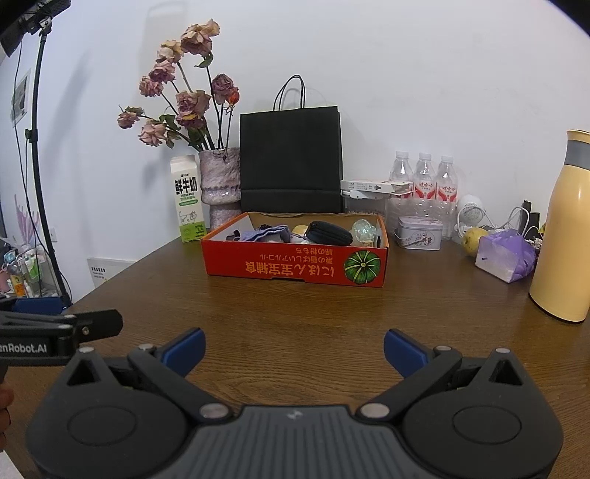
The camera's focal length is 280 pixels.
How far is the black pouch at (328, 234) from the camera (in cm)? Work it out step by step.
Physical size ≈ 7.1 cm
Edges: (307, 229), (352, 240)
Apparent size = √((352 − 307)² + (240 − 229)²) = 46 px
Depth = focal length × physical size ÷ apparent size = 280 × 7.1 ÷ 46 = 43.2 cm
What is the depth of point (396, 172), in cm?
65.6
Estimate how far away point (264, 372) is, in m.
0.28
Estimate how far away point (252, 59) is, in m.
0.62
